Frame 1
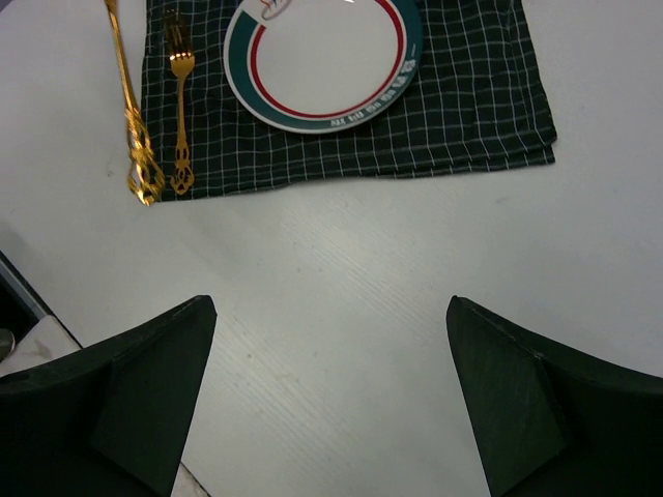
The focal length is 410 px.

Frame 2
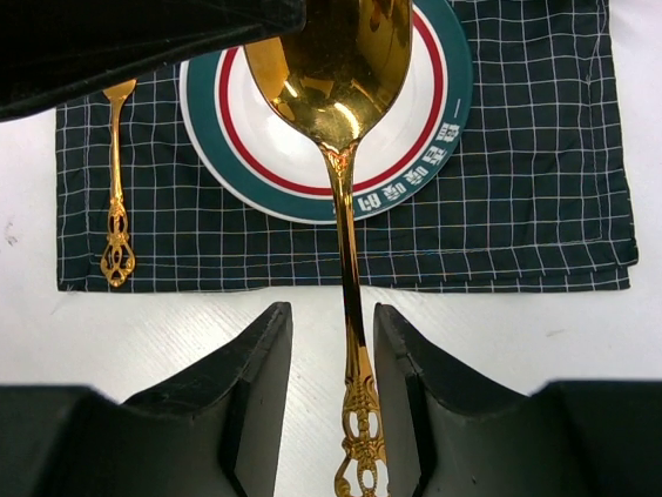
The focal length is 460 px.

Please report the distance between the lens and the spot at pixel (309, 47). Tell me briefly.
Roughly 11.7 centimeters from the viewpoint.
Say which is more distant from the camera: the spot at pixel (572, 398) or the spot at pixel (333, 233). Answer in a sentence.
The spot at pixel (333, 233) sits farther back.
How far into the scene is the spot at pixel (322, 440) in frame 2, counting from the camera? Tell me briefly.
Roughly 31.3 centimeters.
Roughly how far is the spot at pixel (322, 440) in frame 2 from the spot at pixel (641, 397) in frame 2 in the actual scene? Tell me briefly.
Estimated: 30.5 centimeters.
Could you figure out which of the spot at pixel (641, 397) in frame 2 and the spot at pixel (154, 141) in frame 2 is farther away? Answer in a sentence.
The spot at pixel (154, 141) in frame 2 is the more distant one.
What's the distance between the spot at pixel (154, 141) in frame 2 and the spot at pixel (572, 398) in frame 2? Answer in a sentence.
The distance is about 34.4 centimeters.
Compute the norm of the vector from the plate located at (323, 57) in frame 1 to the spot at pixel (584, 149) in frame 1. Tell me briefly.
About 26.3 centimeters apart.
